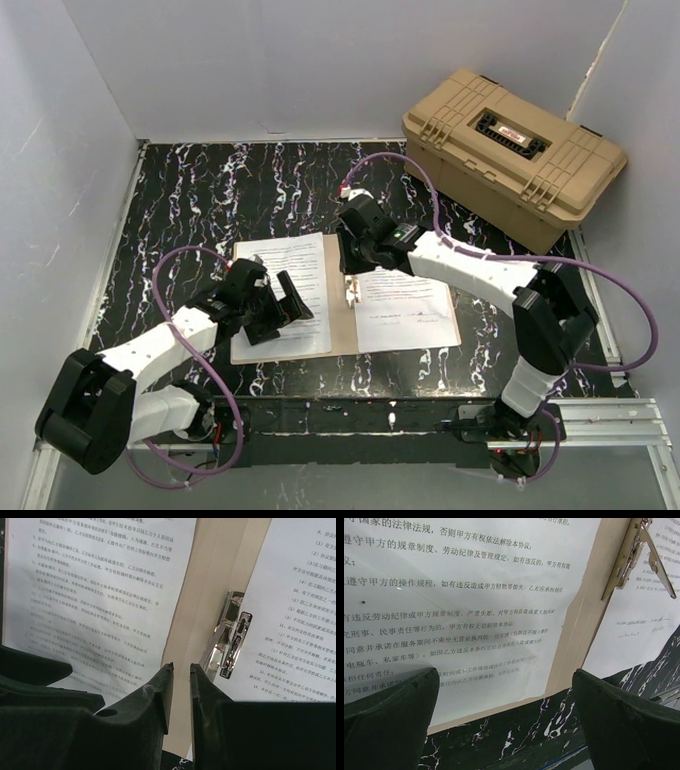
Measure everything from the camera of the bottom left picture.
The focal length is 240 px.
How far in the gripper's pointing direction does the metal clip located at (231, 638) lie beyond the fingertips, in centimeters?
6.8 cm.
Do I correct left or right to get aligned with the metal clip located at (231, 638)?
Right.
